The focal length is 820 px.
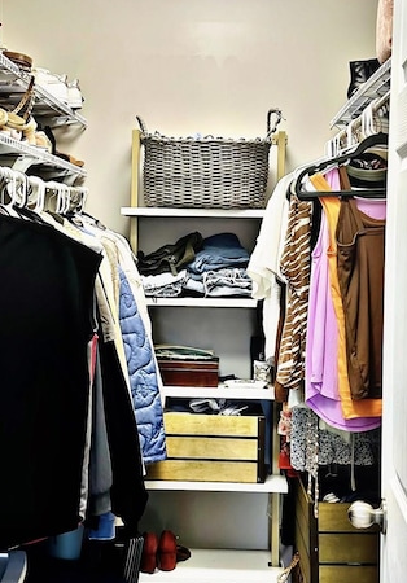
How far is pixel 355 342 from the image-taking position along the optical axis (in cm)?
213

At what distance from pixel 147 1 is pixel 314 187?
153 centimetres

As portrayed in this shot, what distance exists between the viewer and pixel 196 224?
141 inches

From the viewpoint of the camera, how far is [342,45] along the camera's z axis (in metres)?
3.49

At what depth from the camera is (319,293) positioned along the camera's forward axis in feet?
7.26

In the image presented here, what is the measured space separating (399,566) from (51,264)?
3.06 feet

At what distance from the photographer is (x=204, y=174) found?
3.25 m

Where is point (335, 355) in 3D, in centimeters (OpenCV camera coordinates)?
(35, 17, 218)

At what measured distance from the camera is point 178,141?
3.24 meters

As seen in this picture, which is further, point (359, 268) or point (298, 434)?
point (298, 434)

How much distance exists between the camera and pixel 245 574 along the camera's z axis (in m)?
3.28

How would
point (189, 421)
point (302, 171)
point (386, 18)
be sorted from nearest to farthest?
point (386, 18), point (302, 171), point (189, 421)

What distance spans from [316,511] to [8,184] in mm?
1360

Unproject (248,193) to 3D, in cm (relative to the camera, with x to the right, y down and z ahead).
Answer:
(18, -40, 329)

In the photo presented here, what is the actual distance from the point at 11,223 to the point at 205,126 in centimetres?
192

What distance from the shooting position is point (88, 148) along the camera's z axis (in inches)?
141

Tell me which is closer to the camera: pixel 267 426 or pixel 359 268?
pixel 359 268

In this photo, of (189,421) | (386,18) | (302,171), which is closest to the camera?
(386,18)

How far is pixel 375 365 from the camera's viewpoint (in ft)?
7.07

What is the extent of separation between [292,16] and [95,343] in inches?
81.3

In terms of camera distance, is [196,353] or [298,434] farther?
[196,353]

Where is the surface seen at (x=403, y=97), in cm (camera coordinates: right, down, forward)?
(34, -33, 138)

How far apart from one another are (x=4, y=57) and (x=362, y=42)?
1868 mm
